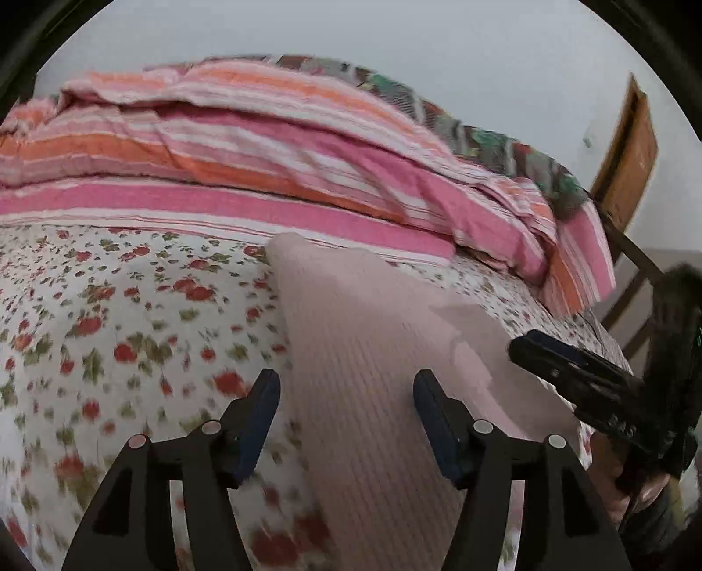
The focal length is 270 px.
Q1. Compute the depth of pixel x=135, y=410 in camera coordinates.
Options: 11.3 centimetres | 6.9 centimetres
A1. 11.3 centimetres

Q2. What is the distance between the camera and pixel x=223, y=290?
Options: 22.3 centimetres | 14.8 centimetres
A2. 22.3 centimetres

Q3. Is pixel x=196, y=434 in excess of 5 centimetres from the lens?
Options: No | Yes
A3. Yes

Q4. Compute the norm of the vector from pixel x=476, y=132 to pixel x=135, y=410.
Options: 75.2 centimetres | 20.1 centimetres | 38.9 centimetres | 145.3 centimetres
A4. 75.2 centimetres

